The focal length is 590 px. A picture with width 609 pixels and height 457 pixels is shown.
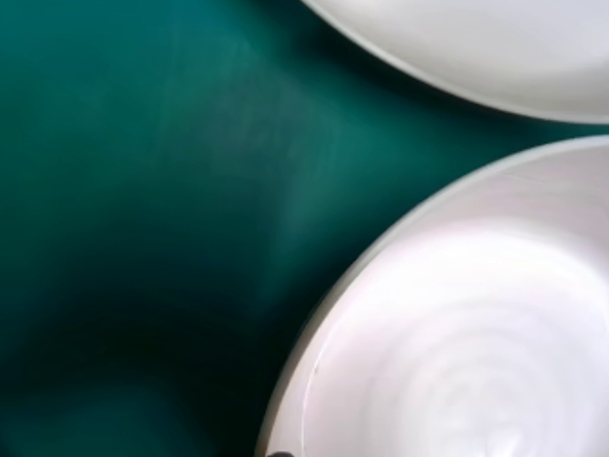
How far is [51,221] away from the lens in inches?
4.85

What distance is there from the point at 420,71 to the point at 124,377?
9.0 centimetres

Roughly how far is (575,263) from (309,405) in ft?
0.223

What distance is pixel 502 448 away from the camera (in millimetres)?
138

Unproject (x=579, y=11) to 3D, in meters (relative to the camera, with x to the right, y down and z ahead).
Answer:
(0.063, -0.049, 0.144)

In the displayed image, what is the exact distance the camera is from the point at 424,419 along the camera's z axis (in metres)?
0.134

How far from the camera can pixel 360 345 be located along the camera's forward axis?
0.421 feet

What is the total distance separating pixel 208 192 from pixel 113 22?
0.040 m

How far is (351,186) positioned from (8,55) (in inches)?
3.08

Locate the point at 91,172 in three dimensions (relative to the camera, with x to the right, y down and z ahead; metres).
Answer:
(-0.046, -0.012, 0.125)

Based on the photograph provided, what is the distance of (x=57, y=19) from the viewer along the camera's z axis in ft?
0.405

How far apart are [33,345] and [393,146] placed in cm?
9.0

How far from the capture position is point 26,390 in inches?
4.75

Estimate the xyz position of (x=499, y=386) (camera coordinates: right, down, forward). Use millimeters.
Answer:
(44, 36, 137)

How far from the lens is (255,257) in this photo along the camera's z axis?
0.422 feet

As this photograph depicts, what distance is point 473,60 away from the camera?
138 millimetres

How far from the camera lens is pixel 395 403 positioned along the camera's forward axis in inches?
5.20

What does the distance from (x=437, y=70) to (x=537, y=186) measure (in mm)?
33
